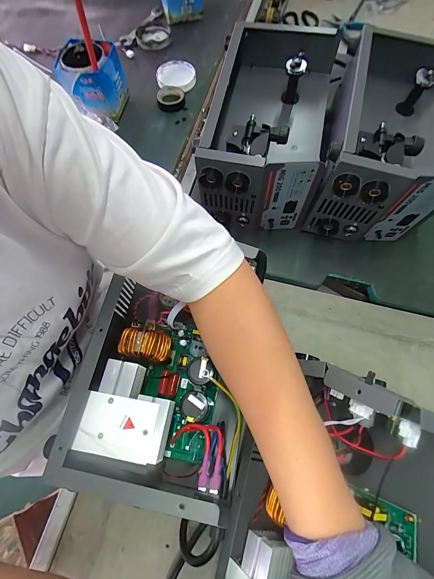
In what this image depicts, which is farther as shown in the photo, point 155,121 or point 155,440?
point 155,121

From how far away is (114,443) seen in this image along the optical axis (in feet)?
0.89

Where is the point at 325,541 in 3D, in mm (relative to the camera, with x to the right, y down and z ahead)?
(68, 159, 186)

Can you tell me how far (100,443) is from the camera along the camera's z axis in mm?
272

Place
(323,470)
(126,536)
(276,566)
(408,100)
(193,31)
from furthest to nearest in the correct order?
1. (193,31)
2. (408,100)
3. (126,536)
4. (276,566)
5. (323,470)

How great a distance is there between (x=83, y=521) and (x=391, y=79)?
2.637 ft

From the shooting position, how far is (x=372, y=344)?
0.45 m

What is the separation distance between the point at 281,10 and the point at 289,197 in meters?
0.66

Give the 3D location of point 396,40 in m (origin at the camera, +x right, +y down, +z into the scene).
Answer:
(0.275, -0.381, 0.449)

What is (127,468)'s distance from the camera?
0.26 metres

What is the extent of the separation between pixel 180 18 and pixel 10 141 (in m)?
0.78

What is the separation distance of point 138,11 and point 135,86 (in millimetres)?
247

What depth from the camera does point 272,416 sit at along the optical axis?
219mm

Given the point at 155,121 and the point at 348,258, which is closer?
the point at 348,258

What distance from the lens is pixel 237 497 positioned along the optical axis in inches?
11.53

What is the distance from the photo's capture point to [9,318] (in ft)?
0.75

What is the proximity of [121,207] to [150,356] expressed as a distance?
0.17 metres

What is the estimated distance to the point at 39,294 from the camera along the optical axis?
0.24m

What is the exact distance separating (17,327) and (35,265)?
0.177 ft

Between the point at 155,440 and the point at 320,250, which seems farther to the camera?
the point at 320,250

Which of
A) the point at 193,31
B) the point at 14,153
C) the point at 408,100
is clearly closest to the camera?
the point at 14,153

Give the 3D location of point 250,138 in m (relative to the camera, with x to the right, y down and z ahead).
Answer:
(0.048, -0.212, 0.412)

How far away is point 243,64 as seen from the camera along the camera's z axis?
0.49 meters
